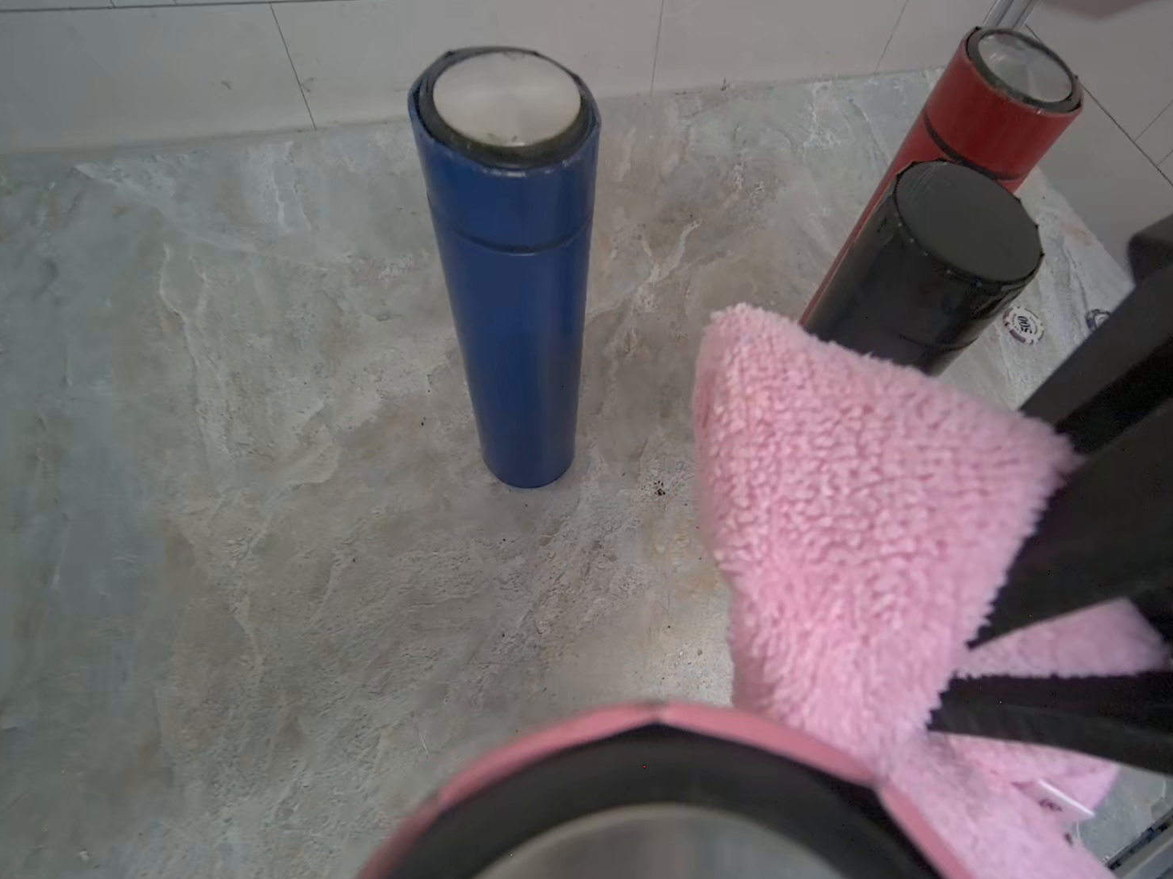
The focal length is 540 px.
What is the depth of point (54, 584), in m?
0.296
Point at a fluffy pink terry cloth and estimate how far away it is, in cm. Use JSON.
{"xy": [875, 488], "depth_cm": 8.2}
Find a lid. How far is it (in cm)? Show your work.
Location: (971, 225)
Endpoints: (896, 180), (1038, 262)
Apparent size = sqrt((1038 - 896)^2 + (262 - 180)^2) = 164 px
True size: about 5.9 cm
Depth = focal length * true size / apparent size = 540 * 5.9 / 164 = 19.4 cm
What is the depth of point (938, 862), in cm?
7.1
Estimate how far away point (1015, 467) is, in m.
0.079
